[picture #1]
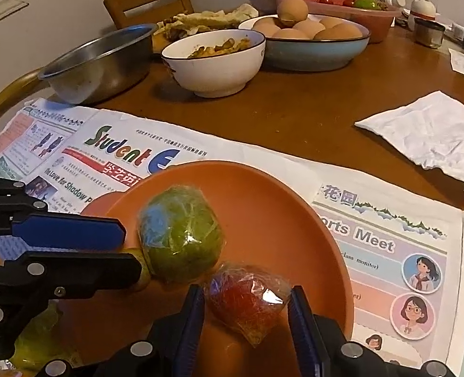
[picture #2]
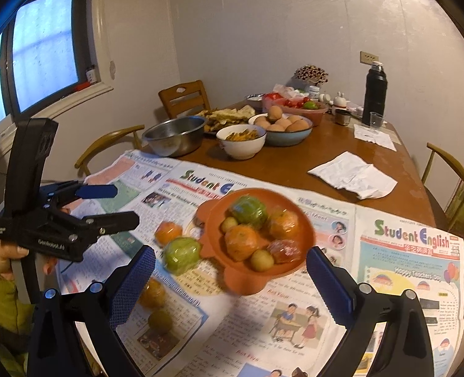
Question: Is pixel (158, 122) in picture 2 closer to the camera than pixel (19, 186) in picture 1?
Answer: No

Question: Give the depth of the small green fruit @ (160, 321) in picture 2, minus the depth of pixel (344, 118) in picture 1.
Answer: -4.2 inches

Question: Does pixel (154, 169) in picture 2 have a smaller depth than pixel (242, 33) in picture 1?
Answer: No

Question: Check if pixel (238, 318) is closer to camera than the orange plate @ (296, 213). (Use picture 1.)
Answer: Yes

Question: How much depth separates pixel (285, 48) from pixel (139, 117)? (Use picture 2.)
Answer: 9.3 inches

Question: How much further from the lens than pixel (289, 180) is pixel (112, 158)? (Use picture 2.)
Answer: 25.6 inches

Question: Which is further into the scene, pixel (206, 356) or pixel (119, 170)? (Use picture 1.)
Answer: Pixel (119, 170)

